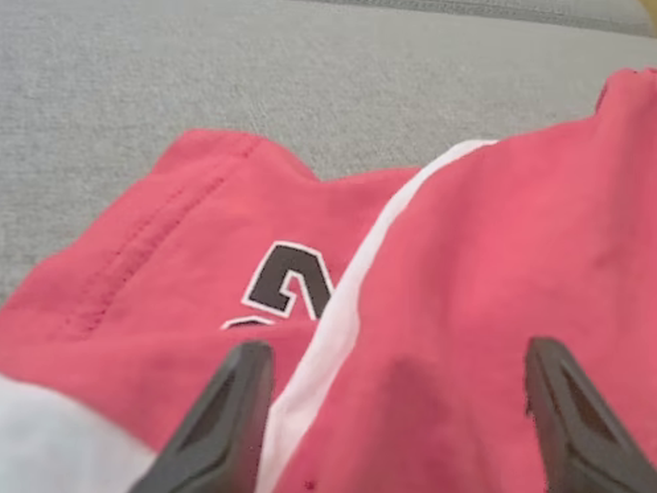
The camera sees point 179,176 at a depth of 0.168 m.
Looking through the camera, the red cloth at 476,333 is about 0.128 m away.
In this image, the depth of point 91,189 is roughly 0.180 m.
